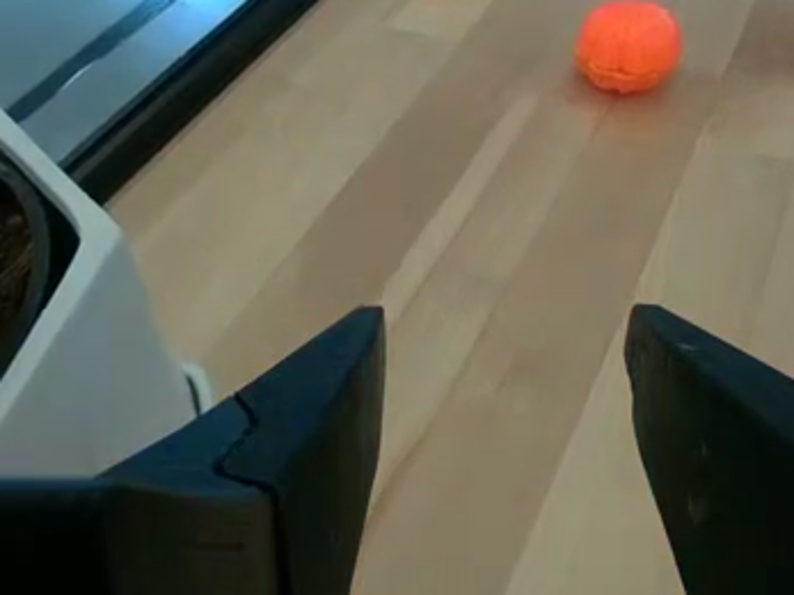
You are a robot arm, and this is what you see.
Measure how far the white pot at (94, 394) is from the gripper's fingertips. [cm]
About 9.6 centimeters.
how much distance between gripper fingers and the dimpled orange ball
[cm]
The dimpled orange ball is 28.7 centimeters away.
